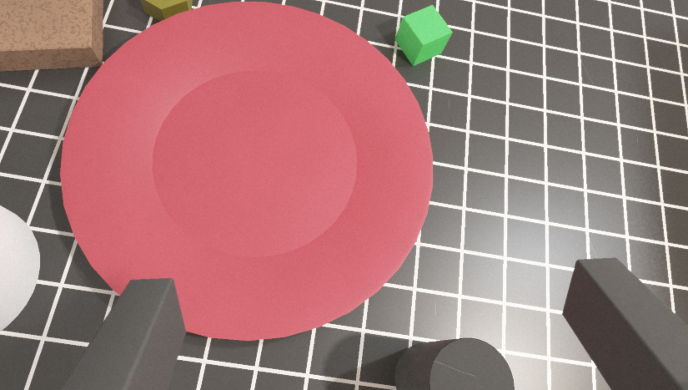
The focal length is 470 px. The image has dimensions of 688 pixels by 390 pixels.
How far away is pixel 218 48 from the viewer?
332mm

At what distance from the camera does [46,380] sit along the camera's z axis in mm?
261

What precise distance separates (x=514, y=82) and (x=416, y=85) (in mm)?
80

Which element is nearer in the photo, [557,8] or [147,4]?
[147,4]

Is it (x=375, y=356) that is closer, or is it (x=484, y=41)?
(x=375, y=356)

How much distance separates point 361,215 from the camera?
30.9cm

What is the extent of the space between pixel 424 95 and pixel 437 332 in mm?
170

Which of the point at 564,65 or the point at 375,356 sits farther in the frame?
the point at 564,65

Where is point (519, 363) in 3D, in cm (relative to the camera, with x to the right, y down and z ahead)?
(11.0, 10.6, 30.0)

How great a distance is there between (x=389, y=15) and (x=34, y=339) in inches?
12.77

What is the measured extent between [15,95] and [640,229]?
17.35 inches

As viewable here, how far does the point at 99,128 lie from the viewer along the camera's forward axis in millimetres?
299

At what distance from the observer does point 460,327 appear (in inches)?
11.90

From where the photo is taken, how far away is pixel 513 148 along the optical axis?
1.149 ft

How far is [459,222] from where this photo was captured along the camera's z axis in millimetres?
325

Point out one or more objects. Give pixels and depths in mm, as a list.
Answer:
- block (423, 35): 339 mm
- cylinder (453, 368): 226 mm
- plate (248, 168): 313 mm
- nut (165, 7): 329 mm

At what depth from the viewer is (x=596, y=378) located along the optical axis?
30.3cm

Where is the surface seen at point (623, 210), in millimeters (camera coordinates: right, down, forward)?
(203, 11, 346)
